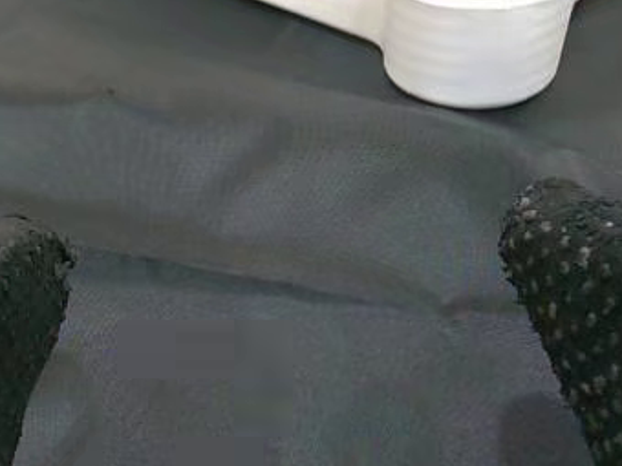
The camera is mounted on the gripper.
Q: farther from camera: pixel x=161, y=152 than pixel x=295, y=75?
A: Nope
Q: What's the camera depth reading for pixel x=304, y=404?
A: 5.7 inches
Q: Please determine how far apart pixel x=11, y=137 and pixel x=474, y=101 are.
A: 5.2 inches
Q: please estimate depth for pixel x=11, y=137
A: 8.2 inches
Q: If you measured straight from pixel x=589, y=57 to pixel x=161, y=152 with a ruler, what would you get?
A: 5.3 inches
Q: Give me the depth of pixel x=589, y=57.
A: 9.3 inches
